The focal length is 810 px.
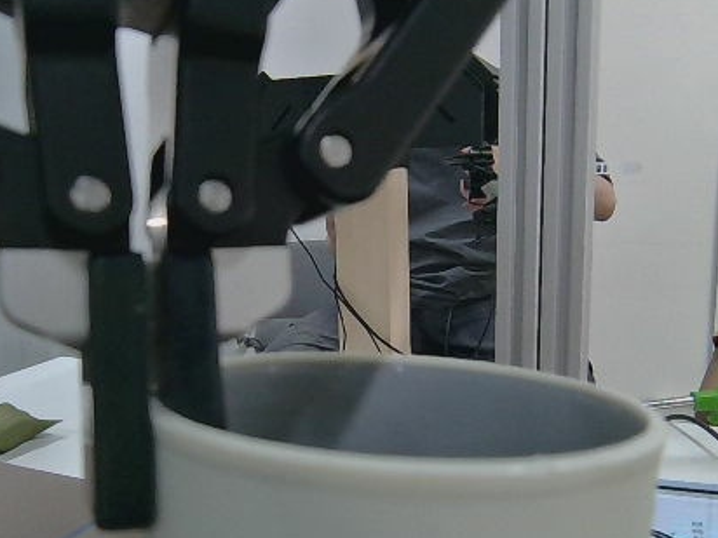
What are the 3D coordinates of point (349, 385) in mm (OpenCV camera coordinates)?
(-2, 25, 171)

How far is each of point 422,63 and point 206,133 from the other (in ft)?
0.12

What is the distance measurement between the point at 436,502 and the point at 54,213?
0.207 ft

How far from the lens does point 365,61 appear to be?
4.99 inches

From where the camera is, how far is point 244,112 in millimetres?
118

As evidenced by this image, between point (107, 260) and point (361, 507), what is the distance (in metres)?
0.05

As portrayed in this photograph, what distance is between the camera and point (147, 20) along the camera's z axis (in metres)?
0.13

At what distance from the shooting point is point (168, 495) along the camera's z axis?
10.7 cm

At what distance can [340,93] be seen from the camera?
0.410 feet

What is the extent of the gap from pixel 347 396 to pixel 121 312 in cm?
7.1

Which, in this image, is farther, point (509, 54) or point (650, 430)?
point (509, 54)

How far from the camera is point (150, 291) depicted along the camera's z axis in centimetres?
11.6

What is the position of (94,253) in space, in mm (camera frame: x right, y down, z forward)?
(-37, -2, 112)

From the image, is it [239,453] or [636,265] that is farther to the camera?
[636,265]

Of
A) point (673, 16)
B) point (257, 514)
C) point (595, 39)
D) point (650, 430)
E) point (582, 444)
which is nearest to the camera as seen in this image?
point (257, 514)

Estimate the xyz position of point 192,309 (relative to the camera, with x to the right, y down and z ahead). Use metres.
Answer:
(-0.025, 0.006, 0.117)

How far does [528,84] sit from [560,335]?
6.82 inches

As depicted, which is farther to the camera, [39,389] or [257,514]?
[39,389]

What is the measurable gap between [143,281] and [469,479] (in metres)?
0.05

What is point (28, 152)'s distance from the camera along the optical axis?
0.11 meters

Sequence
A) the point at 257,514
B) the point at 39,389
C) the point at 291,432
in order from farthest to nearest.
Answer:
the point at 39,389 → the point at 291,432 → the point at 257,514

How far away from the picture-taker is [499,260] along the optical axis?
1.909ft

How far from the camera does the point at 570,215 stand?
561mm
